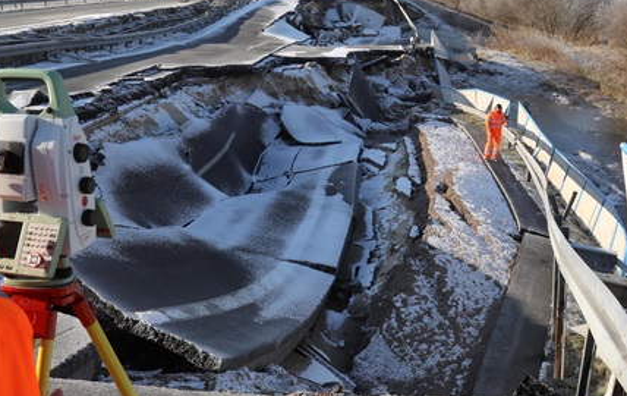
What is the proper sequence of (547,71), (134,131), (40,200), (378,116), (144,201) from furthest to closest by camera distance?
1. (547,71)
2. (378,116)
3. (134,131)
4. (144,201)
5. (40,200)

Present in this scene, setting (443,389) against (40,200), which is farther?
(443,389)

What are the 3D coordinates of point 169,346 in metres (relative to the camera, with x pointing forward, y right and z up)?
(6.07, -1.29, -1.33)

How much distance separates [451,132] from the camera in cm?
1865

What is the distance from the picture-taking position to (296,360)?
756 centimetres

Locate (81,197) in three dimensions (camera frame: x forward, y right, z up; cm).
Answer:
(233, -80, 0)

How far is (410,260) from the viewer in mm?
10689

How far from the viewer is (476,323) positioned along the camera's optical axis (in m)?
8.93

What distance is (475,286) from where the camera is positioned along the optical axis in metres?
9.76

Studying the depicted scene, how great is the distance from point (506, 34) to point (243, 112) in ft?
118

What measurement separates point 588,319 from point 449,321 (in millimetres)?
4819

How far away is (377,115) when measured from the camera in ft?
73.4

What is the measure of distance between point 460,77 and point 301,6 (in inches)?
492

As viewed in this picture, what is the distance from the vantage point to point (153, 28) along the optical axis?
90.6 ft

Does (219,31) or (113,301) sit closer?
(113,301)

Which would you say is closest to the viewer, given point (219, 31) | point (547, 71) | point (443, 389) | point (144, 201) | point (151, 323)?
point (151, 323)

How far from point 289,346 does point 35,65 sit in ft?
48.0

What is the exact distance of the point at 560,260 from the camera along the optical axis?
537 cm

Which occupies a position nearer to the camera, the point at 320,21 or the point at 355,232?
the point at 355,232

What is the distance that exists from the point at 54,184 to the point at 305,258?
8032mm

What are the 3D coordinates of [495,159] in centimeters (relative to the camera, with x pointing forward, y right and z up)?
(1589, 414, 88)

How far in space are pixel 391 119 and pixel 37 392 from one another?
849 inches

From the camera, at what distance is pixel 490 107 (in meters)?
22.3
